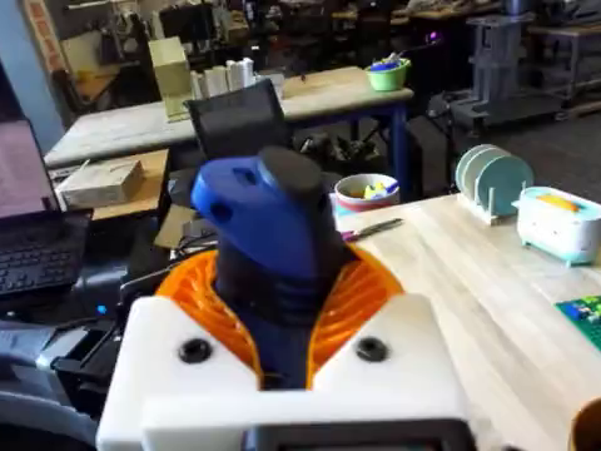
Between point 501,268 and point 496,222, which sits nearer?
point 501,268

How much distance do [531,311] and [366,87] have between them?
2.325 meters

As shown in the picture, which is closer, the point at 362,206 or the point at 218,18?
the point at 362,206

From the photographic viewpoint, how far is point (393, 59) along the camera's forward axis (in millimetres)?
2635

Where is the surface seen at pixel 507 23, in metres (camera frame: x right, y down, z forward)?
(1.674, -1.642, 3.780)

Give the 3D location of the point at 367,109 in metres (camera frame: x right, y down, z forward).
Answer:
(0.378, -0.659, 2.617)

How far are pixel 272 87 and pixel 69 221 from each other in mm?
1541

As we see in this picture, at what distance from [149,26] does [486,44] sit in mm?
3120

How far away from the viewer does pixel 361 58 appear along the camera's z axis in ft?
15.509

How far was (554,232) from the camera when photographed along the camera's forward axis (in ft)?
2.615

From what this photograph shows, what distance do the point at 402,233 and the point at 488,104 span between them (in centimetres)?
361.9

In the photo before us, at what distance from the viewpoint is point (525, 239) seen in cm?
86.1

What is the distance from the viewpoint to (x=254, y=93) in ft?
7.826

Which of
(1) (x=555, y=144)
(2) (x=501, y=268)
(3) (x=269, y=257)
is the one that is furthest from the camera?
(1) (x=555, y=144)

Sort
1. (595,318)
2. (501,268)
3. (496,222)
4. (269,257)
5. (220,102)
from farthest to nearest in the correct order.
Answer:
(220,102) > (496,222) > (501,268) > (595,318) > (269,257)

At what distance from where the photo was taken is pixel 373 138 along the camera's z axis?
11.522 ft

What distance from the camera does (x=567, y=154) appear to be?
3.406m

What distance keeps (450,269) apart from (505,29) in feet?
12.127

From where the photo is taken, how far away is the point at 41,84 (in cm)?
304.8

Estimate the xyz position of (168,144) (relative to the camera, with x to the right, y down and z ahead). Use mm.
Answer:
(-711, -435, 2423)

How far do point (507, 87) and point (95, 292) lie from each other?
3828 mm

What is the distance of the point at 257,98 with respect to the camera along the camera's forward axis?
239.0 cm

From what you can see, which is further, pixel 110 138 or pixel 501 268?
pixel 110 138
